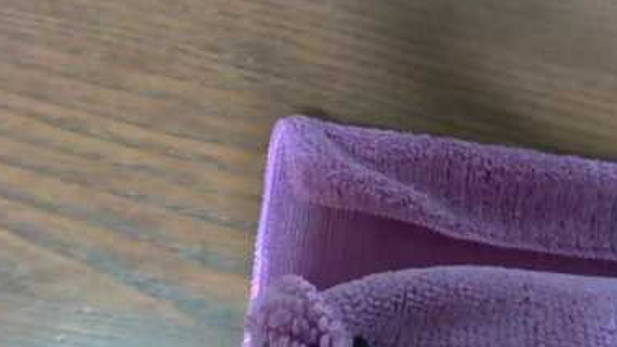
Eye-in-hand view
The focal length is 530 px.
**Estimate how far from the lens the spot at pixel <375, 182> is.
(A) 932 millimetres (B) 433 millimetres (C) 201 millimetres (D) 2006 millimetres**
(C) 201 millimetres

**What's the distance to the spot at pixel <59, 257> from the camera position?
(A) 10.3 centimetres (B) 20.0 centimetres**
(B) 20.0 centimetres

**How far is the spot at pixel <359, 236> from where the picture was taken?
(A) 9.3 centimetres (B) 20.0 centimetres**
(B) 20.0 centimetres

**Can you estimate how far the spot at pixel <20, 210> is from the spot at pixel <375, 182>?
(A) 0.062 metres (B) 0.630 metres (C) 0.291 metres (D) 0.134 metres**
(D) 0.134 metres

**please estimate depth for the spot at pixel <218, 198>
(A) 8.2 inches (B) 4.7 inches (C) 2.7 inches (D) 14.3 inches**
(A) 8.2 inches

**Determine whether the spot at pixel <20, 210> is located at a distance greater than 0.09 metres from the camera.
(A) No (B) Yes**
(B) Yes

